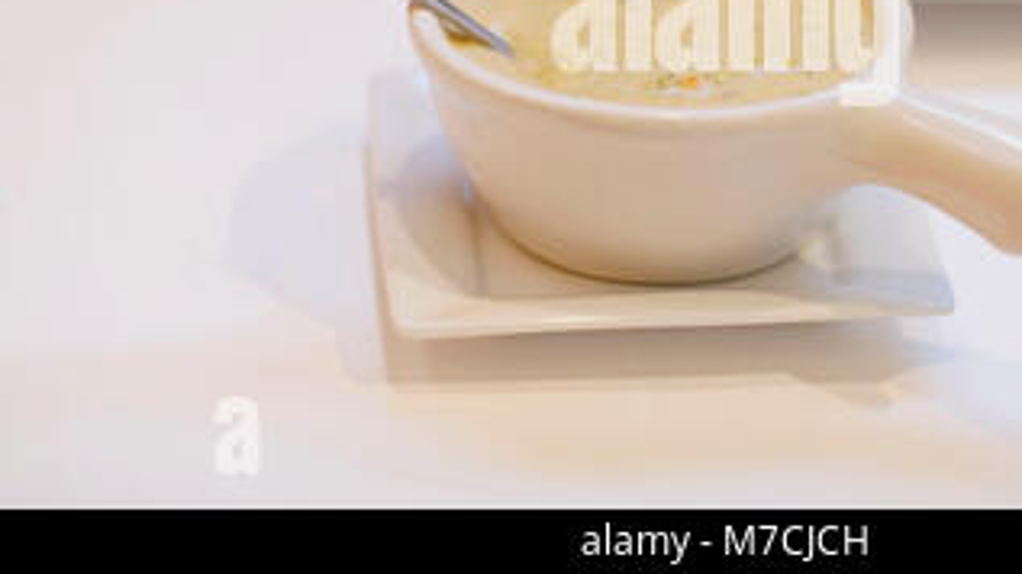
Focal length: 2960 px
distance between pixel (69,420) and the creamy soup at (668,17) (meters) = 0.179
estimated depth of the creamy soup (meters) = 0.758
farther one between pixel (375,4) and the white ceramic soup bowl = pixel (375,4)
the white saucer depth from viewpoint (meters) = 0.734
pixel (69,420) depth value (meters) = 0.715
